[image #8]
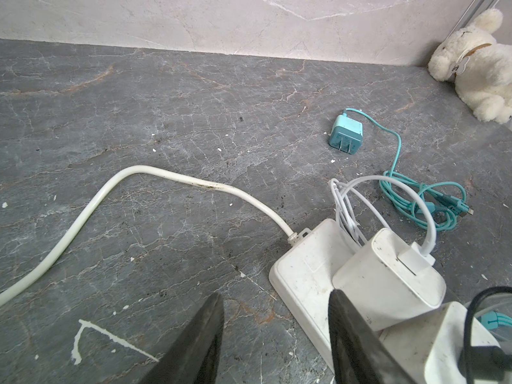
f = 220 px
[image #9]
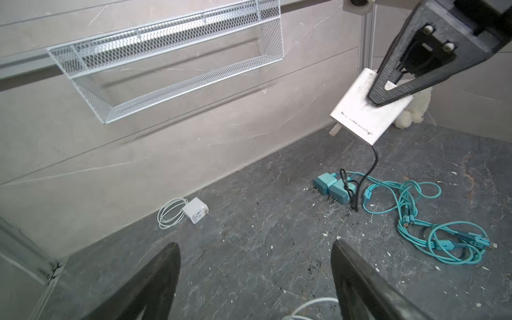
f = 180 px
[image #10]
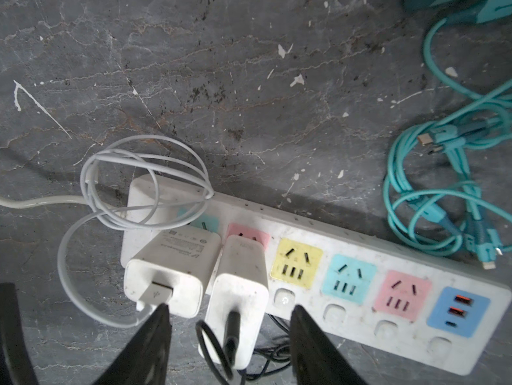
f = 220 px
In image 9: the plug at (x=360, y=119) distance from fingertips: 165 mm
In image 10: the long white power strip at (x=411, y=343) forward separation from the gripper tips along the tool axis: 42 mm
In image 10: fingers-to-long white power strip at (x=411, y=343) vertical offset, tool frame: Down: 94 mm
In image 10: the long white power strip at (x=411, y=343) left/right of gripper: Right
